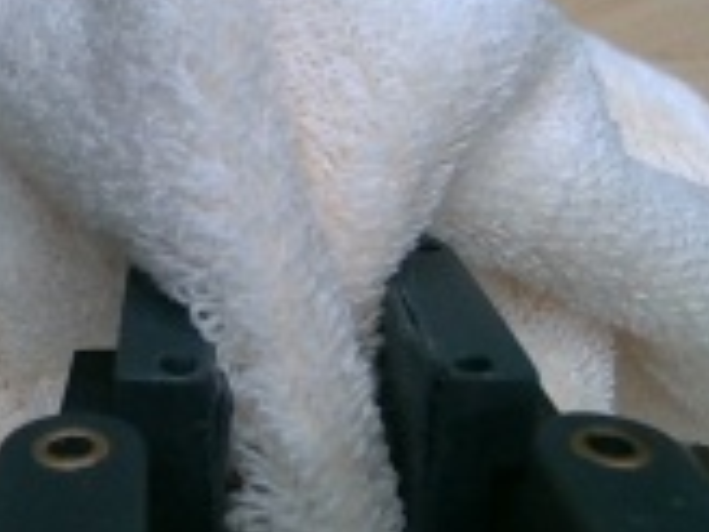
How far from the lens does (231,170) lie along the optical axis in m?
0.081

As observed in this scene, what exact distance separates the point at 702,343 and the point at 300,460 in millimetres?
47

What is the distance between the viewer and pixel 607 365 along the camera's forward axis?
11.1cm

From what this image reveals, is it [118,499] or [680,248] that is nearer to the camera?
[118,499]

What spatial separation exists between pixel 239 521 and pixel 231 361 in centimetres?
1.4

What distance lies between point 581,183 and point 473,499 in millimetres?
33

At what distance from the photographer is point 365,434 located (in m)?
0.083

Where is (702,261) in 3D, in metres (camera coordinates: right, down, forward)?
(0.033, -0.001, 0.099)

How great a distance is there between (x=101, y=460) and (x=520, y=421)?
34 mm

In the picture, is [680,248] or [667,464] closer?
[667,464]

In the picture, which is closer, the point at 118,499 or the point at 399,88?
the point at 118,499

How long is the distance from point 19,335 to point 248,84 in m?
0.039

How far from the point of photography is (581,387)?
0.108 metres

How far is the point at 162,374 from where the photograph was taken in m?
0.074

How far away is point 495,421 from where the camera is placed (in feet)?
0.258

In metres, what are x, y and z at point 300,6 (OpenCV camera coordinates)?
(-0.005, -0.024, 0.088)

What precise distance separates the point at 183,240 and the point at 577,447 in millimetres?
36

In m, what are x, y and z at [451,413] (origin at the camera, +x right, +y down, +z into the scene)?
(0.007, 0.012, 0.078)

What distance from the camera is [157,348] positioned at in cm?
7.7

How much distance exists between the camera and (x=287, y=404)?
8.0cm

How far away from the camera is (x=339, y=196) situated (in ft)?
0.291
